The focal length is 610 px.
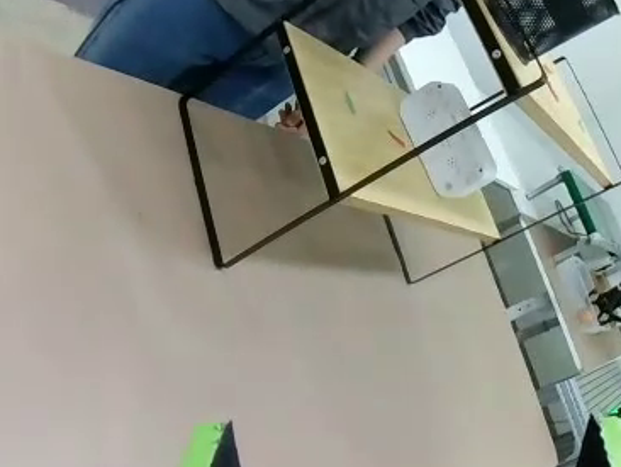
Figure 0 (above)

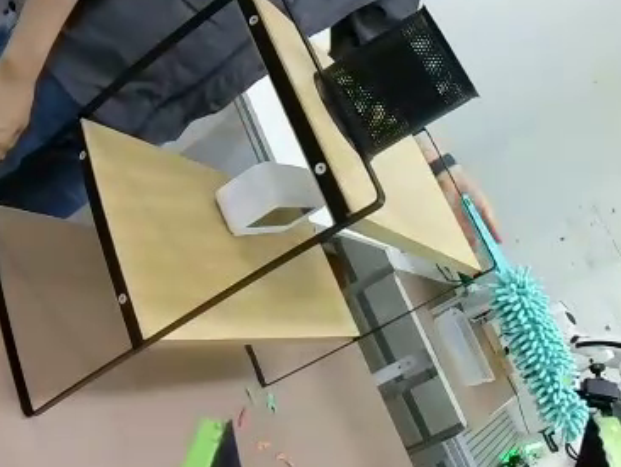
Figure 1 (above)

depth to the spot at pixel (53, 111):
76.2 centimeters.
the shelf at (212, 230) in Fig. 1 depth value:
59.5 centimeters.
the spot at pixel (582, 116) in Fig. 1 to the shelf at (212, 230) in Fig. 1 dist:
371.8 centimeters.
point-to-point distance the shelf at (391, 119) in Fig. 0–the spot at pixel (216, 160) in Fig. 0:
20.9 centimeters.
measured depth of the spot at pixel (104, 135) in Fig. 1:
52.0 centimeters.
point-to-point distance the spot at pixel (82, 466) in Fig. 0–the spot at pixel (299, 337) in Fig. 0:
31.9 centimeters.
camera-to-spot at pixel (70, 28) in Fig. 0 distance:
190.4 centimeters.
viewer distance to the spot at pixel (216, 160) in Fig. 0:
70.3 centimeters.
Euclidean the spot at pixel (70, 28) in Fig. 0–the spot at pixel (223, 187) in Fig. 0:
155.0 centimeters.
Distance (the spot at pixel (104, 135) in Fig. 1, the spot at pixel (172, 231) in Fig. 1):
10.6 centimeters.
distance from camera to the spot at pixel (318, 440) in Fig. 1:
88.9 centimeters.
